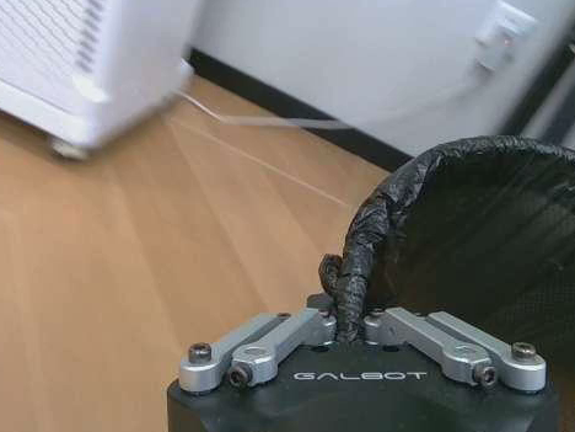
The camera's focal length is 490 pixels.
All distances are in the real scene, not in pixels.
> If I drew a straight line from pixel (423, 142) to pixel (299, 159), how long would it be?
Around 28.9 cm.
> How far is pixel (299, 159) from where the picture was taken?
Maybe 101.1 cm.
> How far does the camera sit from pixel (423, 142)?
Close to 106.7 cm.
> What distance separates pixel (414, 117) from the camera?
Somewhere near 104.6 cm.
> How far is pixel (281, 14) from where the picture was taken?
Pixel (281, 14) sits about 101.6 cm away.
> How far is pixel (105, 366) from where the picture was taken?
Somewhere near 51.1 cm.
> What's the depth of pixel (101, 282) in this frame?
Roughly 58.9 cm.
